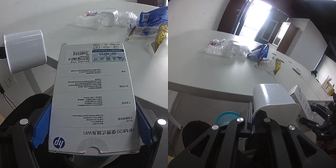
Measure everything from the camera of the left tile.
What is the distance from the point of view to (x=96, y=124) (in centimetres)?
8.7

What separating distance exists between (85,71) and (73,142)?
0.210 feet

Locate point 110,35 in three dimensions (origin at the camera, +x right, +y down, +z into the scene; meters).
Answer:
(0.078, -0.141, 0.325)

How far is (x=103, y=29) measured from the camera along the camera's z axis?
367 millimetres

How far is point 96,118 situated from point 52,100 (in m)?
0.043

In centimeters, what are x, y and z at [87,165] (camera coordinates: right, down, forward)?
(0.9, 54.5, 66.0)

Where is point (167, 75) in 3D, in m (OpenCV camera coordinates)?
(0.156, -0.012, 0.184)

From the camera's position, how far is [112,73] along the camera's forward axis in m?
0.107

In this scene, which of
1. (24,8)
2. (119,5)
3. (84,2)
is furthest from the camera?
(84,2)

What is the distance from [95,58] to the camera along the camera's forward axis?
0.382 feet

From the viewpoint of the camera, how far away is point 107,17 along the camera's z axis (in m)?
0.368

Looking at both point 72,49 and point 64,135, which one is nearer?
point 64,135

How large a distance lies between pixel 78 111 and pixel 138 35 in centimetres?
32.5

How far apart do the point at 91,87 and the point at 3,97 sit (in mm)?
918

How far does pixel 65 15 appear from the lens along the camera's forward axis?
596 millimetres

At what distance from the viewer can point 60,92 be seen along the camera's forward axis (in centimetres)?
10.5

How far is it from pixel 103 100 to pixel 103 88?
12 mm

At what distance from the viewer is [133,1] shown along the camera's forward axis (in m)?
1.758

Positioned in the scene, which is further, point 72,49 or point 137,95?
point 137,95

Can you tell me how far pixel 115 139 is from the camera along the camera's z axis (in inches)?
3.15

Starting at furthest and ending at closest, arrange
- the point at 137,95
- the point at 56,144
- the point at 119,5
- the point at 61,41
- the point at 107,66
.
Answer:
the point at 119,5 → the point at 61,41 → the point at 137,95 → the point at 107,66 → the point at 56,144

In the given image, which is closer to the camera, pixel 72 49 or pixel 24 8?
pixel 72 49
